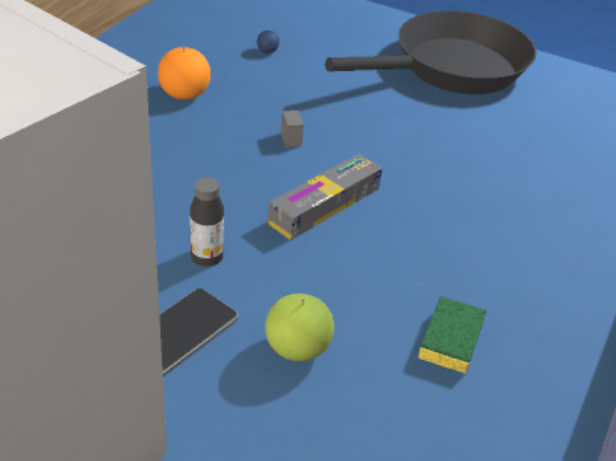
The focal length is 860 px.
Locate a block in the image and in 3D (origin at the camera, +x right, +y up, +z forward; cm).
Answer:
[292,129], at (-2.3, 15.2, 130.8)

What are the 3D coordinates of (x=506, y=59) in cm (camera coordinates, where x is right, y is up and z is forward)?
(35.5, 30.5, 158.7)

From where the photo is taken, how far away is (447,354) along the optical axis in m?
0.992

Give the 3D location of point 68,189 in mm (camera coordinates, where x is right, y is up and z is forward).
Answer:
(-163, 28, 583)

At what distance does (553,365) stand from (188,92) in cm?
70.4

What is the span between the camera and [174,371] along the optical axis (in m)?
0.967

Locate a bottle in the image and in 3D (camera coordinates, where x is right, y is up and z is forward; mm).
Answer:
[206,224], at (-126, 7, 1061)

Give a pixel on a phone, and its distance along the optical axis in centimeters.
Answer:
(191, 325), 101.3 centimeters

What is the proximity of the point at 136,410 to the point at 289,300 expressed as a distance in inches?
9.72

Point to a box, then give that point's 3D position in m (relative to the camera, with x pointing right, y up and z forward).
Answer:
(324,195), at (0.022, 0.047, 1.178)

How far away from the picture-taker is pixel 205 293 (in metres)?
1.056

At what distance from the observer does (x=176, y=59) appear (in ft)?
4.455

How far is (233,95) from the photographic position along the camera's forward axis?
56.26 inches

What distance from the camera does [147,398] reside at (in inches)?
31.20

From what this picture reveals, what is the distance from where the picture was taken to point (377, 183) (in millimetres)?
1253

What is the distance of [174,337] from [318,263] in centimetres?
23.1

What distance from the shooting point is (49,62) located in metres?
0.589
